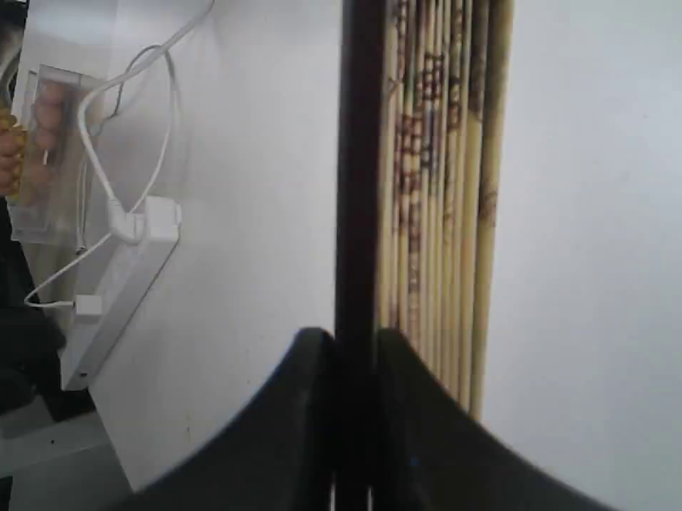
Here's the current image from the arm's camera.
Input: Tell me the distance from the viewpoint to point column 511, row 64. Tell me briefly.
Output: Point column 511, row 64 sits about 299 millimeters away.
Input: How far apart, point to point, are point column 207, row 101 and point column 65, row 177? Tell me briefly.
Output: My estimate is 670 millimeters.
Input: Point column 207, row 101 — depth? Tell me briefly.
Output: Depth: 644 millimeters.
Input: Estimate the camera's range to point column 499, row 447. Tell me briefly.
Output: About 77 millimeters from the camera.
Input: What is the distance between the camera and point column 518, row 391? Tell me briefly.
Output: About 287 millimeters.
Input: What's the z-distance of point column 65, row 177 from the camera? Tell me briefly.
Output: Depth: 1200 millimeters.
Input: I'd like the distance from the camera to point column 11, row 424. Tell me briefly.
Output: I'd say 1470 millimeters.
